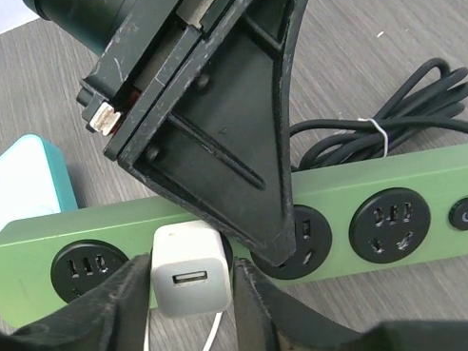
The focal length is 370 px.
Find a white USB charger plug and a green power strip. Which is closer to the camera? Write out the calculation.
White USB charger plug: pixel (190, 273), depth: about 13.4 cm
Green power strip: pixel (448, 174), depth: about 15.7 cm
Comparison: 13.4 < 15.7
Closer to the camera: white USB charger plug
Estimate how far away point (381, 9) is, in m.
0.352
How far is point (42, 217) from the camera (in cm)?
17.9
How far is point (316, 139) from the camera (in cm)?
31.0
